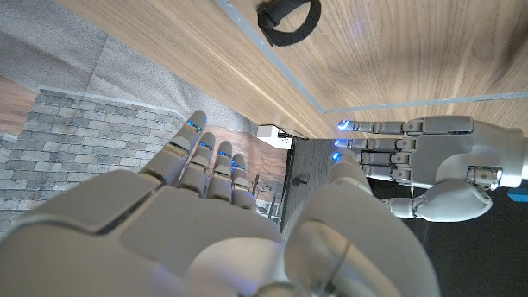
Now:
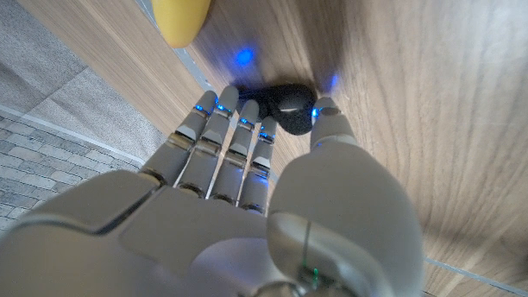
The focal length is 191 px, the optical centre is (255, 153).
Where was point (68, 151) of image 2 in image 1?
[123, 116]
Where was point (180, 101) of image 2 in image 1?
[204, 35]
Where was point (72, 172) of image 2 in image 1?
[133, 131]
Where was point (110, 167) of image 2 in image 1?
[156, 122]
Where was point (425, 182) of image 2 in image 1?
[412, 23]
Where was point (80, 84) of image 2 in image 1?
[108, 55]
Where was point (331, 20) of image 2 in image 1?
out of view
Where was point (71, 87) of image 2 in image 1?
[103, 60]
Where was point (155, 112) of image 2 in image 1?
[178, 59]
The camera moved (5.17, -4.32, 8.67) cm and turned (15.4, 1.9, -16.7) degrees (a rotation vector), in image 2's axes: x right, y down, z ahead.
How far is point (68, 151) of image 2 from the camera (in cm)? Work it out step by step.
Match in image 1: (123, 116)
Lens distortion: small
Corrected for the turn = (123, 116) rotated by (-15.4, -1.9, 16.7) degrees = (128, 130)
Disparity in x = 128 - 68 = 60 px
Pixels from centre = 128 - 255 = -127 px
Depth = (focal length · move right - pixels from centre · move ahead) / disparity = (191 · 5.17 - (-127) · 8.67) / 60 = (987.47 - (-1101.09)) / 60 = 2088.56 / 60 = 34.8 cm
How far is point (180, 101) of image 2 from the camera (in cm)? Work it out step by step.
Match in image 1: (204, 35)
Lens distortion: small, but non-square pixels can throw off triangulation
Depth by eye ≈ 27.4 cm
